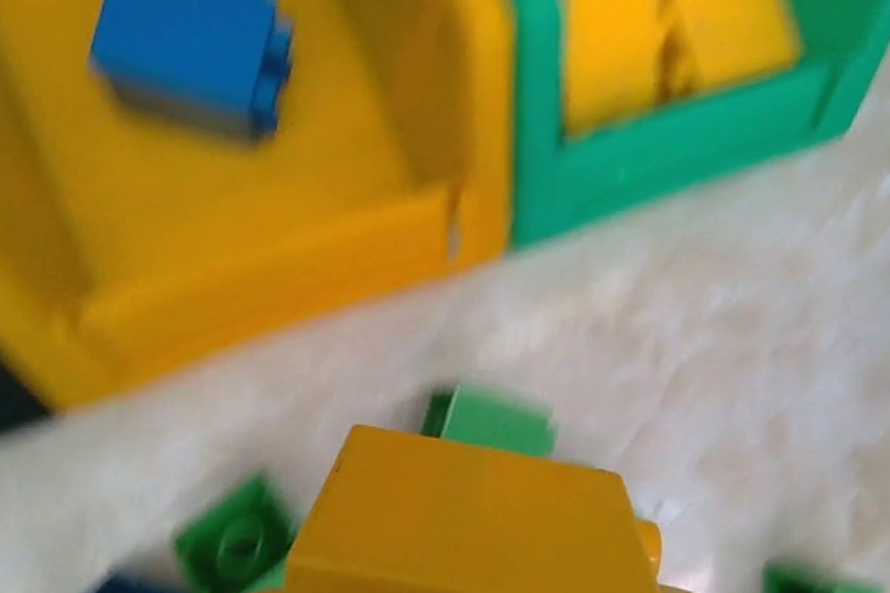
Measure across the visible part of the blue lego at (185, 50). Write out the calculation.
True size ≈ 4.7 cm
Edge pixels: (90, 49), (289, 53)
Size in the image = √((289 - 90)² + (53 - 49)²) = 199 px
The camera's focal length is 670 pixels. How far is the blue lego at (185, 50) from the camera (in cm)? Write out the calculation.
Depth = focal length · true size / size in the image = 670 · 4.7 / 199 = 15.8 cm
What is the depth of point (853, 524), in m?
0.246
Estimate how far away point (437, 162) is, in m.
0.179
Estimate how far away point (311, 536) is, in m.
0.071
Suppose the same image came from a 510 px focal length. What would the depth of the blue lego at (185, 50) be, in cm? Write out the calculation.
Depth = focal length · true size / size in the image = 510 · 4.7 / 199 = 12.0 cm
